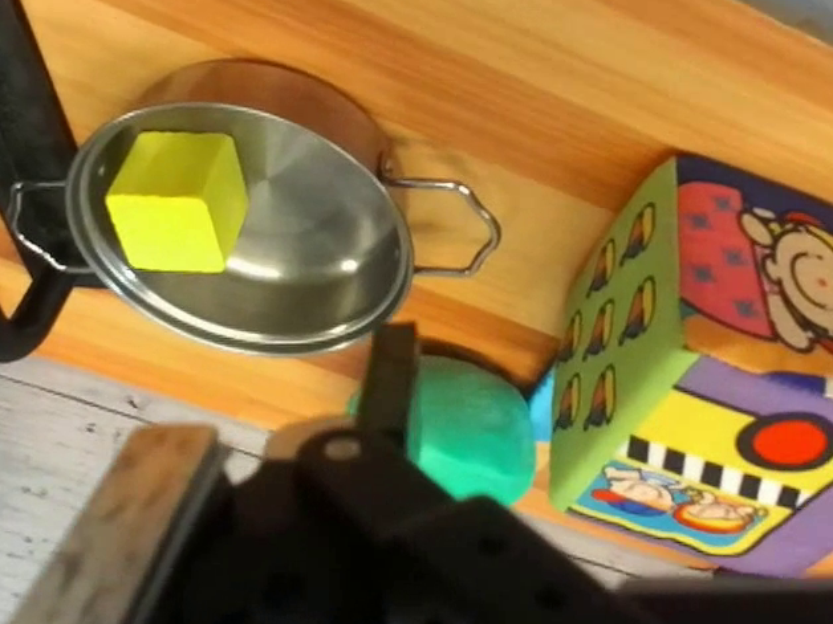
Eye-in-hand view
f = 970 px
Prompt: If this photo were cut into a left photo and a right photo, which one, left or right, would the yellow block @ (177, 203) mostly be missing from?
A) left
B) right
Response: B) right

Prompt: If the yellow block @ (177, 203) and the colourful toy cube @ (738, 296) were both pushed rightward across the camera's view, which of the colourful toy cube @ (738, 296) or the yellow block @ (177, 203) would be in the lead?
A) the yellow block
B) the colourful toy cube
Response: B) the colourful toy cube

